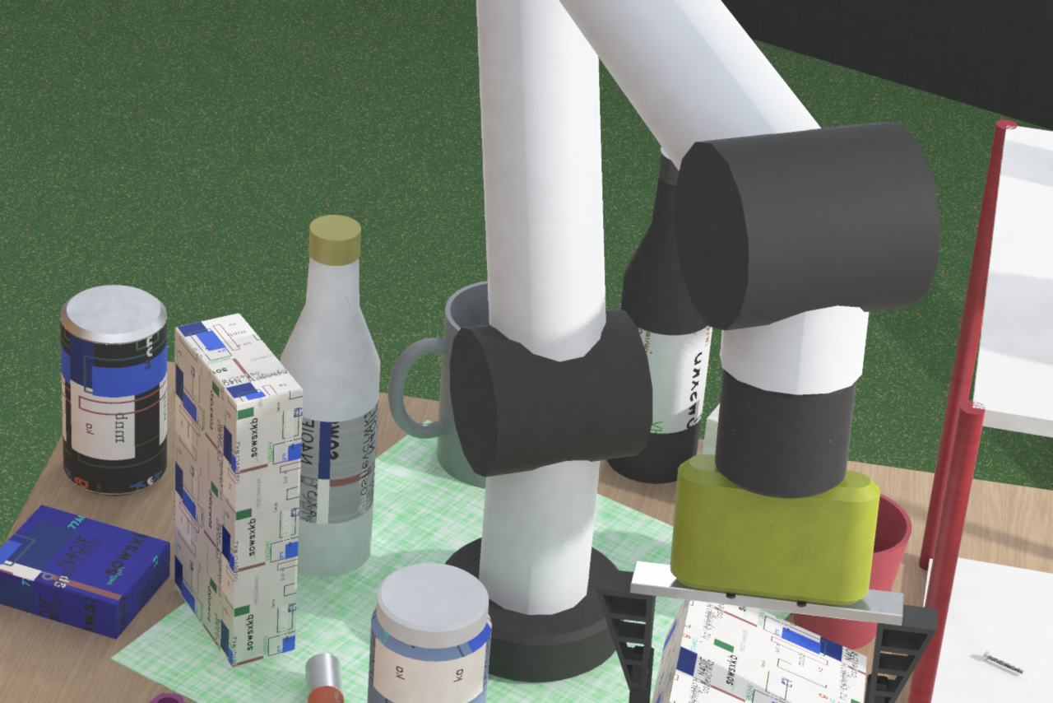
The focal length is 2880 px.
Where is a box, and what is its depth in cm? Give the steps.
Position in the image: (237, 488)
Edge pixels: (238, 314), (238, 666)
Size in the image = 666 - 314 = 352 px
Actual size ≈ 20.8 cm
Depth = focal length * actual size / size in the image = 2880 * 20.8 / 352 = 170.2 cm
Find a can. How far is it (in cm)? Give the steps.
Position in the image: (113, 389)
Edge pixels: (113, 285), (113, 495)
Size in the image = 495 - 285 = 210 px
Actual size ≈ 13.4 cm
Depth = focal length * actual size / size in the image = 2880 * 13.4 / 210 = 183.8 cm
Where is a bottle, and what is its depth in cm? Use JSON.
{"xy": [335, 405], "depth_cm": 170.5}
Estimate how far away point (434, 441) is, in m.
1.91
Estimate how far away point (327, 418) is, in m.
1.71
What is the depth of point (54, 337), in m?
3.64
